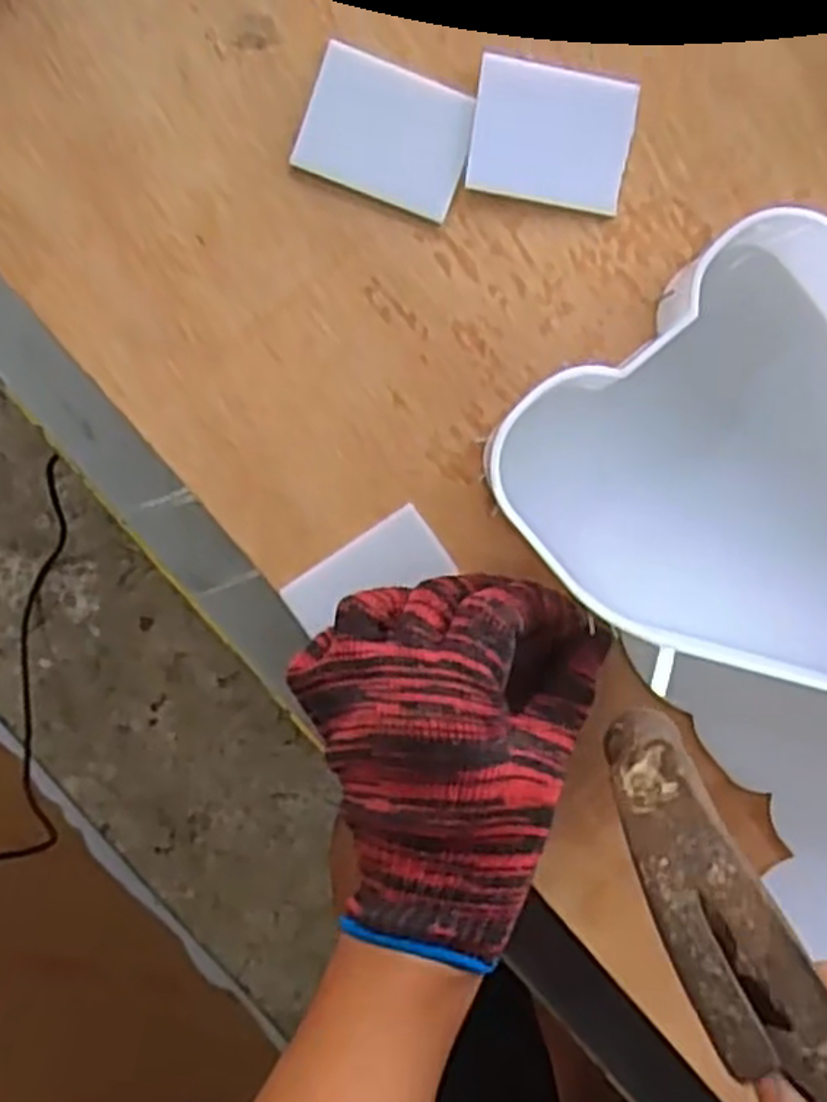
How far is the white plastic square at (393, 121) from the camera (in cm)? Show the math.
Edges: (309, 102), (465, 164)
Physical size ≈ 6.6 cm
Size in the image = √((465 - 309)² + (164 - 102)²) = 168 px
Focal length ≈ 980 px
Distance = focal length · physical size / size in the image = 980 · 6.6 / 168 = 38.5 cm
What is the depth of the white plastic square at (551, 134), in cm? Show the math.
Edges: (473, 117), (630, 149)
Physical size ≈ 6.3 cm
Size in the image = √((630 - 473)² + (149 - 117)²) = 160 px
Distance = focal length · physical size / size in the image = 980 · 6.3 / 160 = 38.6 cm
